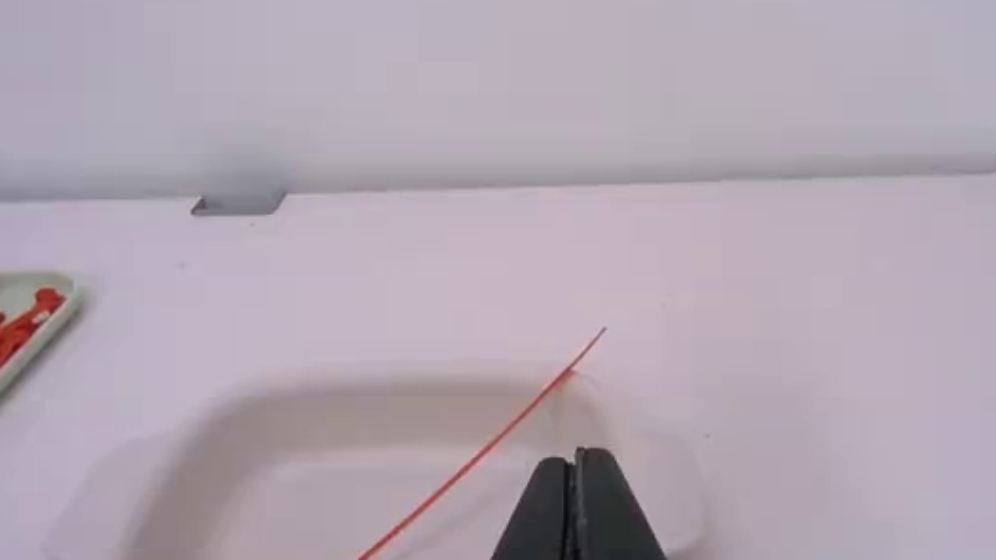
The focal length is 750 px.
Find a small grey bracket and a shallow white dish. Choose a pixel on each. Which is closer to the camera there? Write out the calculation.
Small grey bracket: pixel (230, 204), depth ≈ 56.9 cm
Shallow white dish: pixel (289, 475), depth ≈ 33.7 cm
Comparison: 33.7 < 56.9
Closer: shallow white dish
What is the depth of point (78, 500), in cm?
28.2
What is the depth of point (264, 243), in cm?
51.6
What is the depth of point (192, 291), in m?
0.467
